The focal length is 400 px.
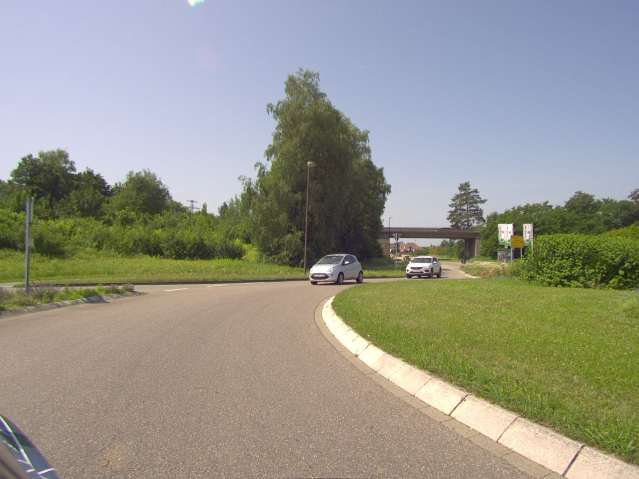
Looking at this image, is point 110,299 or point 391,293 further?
point 110,299

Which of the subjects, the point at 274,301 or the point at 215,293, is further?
the point at 215,293

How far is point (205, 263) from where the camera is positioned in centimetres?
3394

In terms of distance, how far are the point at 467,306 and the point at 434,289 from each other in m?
4.23

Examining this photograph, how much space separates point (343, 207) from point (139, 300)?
1161 inches

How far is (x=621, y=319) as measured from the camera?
607cm

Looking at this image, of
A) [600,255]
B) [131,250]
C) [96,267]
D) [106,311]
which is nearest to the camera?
[106,311]

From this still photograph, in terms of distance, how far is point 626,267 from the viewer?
1165 cm

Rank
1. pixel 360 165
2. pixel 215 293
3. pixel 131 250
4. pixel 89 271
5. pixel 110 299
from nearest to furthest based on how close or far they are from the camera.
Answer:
pixel 110 299 < pixel 215 293 < pixel 89 271 < pixel 131 250 < pixel 360 165

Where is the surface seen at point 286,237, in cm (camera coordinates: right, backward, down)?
(-305, -3700, -16)

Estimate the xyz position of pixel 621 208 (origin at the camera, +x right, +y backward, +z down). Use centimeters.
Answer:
(5880, -7613, -587)

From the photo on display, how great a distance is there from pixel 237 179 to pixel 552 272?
32067mm

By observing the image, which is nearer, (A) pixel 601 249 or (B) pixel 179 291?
(A) pixel 601 249

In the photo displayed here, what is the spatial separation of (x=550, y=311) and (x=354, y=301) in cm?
406

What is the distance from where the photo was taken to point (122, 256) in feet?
110

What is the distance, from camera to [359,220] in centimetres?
4912

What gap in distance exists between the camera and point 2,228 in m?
29.8

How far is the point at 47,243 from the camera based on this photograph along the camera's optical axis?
2995cm

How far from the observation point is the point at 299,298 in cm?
1206

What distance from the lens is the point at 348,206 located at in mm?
45181

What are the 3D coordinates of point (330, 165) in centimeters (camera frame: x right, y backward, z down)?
(110, -3992, -723)

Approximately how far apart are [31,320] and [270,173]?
3215 cm

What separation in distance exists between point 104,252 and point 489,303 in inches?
1275
